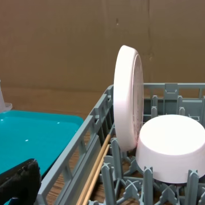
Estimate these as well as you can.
(1) Does the upright plate located at [128, 97] lie closer than 30 centimetres to the tips of the claw? Return a boolean.
Solution: true
